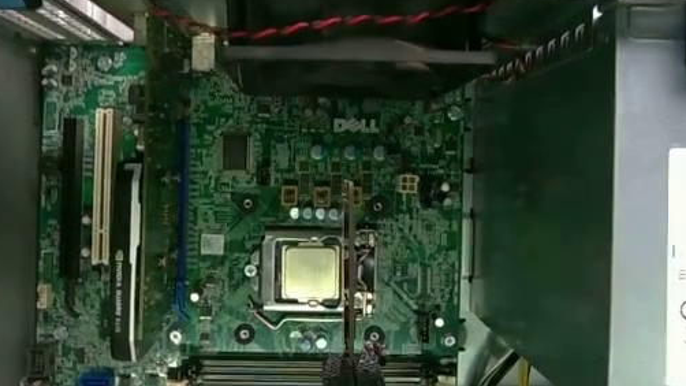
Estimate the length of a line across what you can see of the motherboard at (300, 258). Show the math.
True span ≈ 24.3 cm
Edges: (40, 250), (459, 263)
Span in pixels = √((459 - 40)² + (263 - 250)²) = 419 px
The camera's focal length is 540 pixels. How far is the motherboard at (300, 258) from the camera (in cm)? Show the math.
Depth = focal length × true span / span in pixels = 540 × 24.3 / 419 = 31.3 cm
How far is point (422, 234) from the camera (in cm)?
31.7
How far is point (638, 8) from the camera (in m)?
0.174
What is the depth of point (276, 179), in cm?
31.5
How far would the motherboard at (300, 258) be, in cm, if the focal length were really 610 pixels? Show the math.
Depth = focal length × true span / span in pixels = 610 × 24.3 / 419 = 35.4 cm
